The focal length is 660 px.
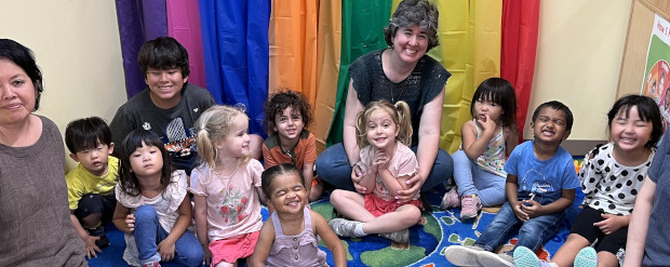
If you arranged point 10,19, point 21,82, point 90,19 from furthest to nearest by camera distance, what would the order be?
point 90,19, point 10,19, point 21,82

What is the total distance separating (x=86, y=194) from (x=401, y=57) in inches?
53.8

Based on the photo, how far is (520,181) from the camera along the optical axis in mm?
2688

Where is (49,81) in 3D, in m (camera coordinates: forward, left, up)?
(2.70, 1.14, 0.21)

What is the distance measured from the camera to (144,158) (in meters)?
2.42

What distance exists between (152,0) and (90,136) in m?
0.84

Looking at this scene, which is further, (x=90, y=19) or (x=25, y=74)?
(x=90, y=19)

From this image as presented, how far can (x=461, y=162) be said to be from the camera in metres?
2.98

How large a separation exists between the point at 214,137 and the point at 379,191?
73cm

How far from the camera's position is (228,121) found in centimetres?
242

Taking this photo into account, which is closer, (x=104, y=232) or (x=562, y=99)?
(x=104, y=232)

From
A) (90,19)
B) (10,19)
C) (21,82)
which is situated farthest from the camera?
(90,19)

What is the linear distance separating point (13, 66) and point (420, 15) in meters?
1.44

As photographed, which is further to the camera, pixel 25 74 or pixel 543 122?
pixel 543 122

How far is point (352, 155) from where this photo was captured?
9.21 ft

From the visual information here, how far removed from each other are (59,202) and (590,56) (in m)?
2.49

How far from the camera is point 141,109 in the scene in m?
2.80

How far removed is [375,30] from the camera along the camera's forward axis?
315 cm

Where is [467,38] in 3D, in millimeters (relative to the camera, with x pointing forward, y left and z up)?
(3155, -636, 457)

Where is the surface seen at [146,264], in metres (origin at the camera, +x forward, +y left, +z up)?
(2.37, 0.66, -0.46)

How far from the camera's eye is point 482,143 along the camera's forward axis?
9.53 ft

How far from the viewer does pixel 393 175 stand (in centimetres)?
269

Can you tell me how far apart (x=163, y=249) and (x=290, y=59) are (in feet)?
3.67
